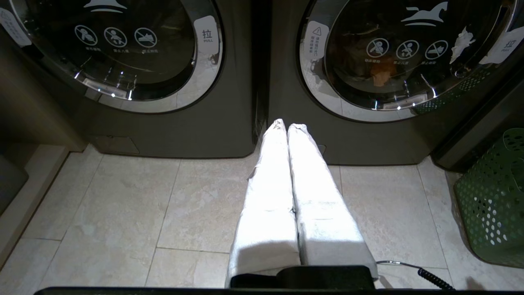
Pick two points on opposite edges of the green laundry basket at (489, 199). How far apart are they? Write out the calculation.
Physical size ≈ 36.4 cm
Opposite edges: (489, 150), (489, 262)
Size in the image = 262 − 150 = 112 px
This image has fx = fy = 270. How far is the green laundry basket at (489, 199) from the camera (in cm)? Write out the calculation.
Depth = focal length × physical size ÷ size in the image = 270 × 36.4 ÷ 112 = 87.8 cm
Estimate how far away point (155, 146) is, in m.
1.038
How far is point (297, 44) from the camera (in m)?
0.659
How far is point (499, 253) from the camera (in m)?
0.809
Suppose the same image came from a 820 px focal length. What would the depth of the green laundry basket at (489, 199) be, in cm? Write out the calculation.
Depth = focal length × physical size ÷ size in the image = 820 × 36.4 ÷ 112 = 266.5 cm
